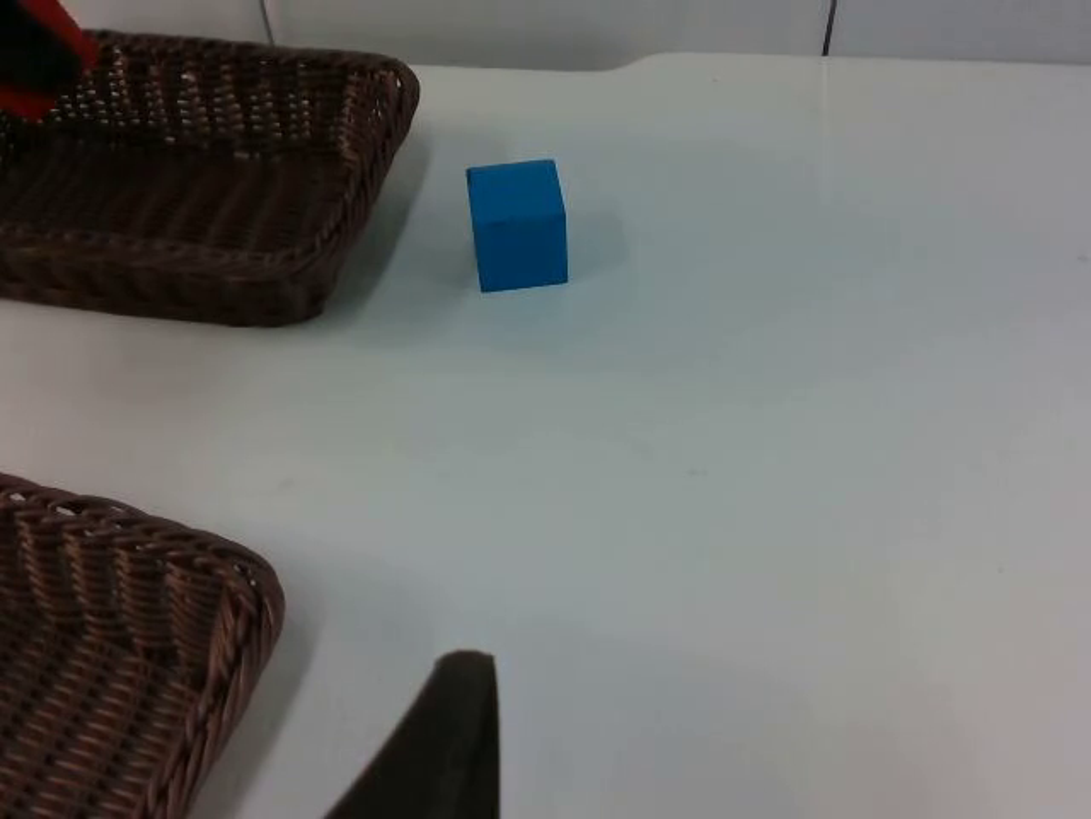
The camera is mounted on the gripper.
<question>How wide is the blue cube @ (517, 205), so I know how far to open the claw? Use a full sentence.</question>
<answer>The real-world width of the blue cube @ (517, 205) is close to 4.8 cm.</answer>
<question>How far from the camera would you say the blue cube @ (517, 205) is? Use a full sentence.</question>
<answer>Along the camera's viewing axis, the blue cube @ (517, 205) is 55.2 cm out.</answer>
